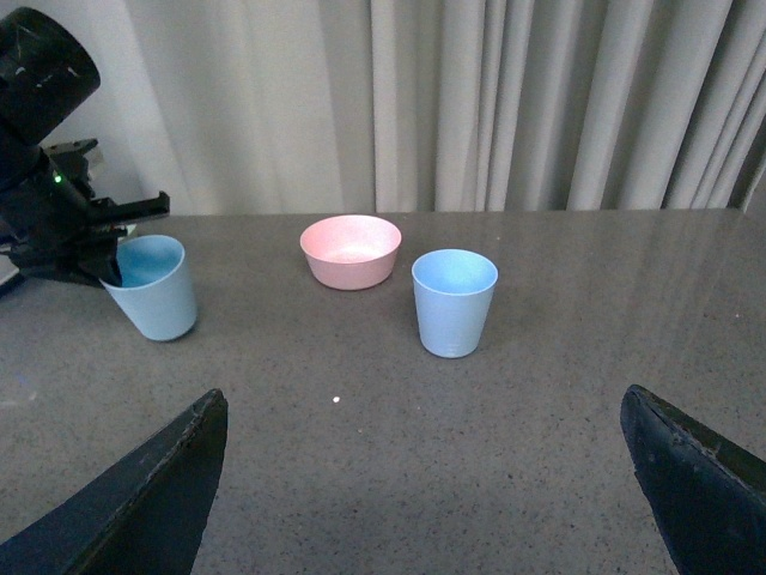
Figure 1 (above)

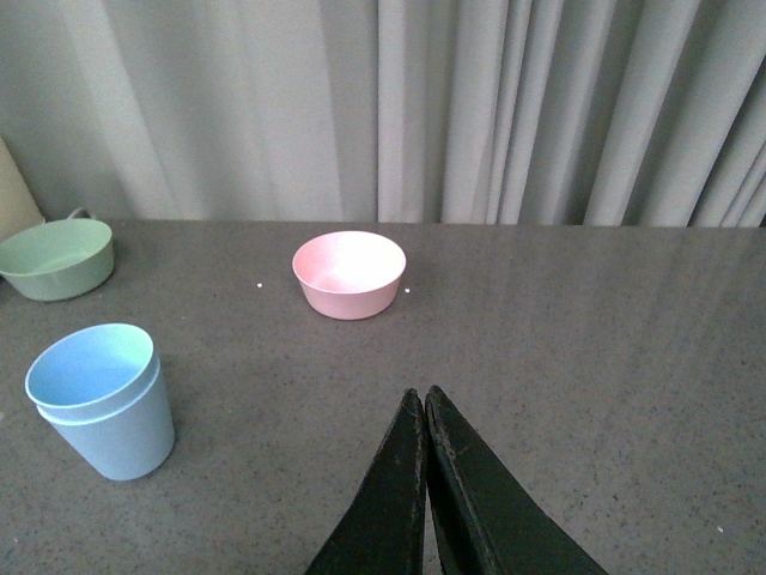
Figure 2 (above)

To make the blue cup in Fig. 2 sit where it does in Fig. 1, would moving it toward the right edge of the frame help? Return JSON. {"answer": "yes"}
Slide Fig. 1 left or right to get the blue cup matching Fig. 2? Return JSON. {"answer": "left"}
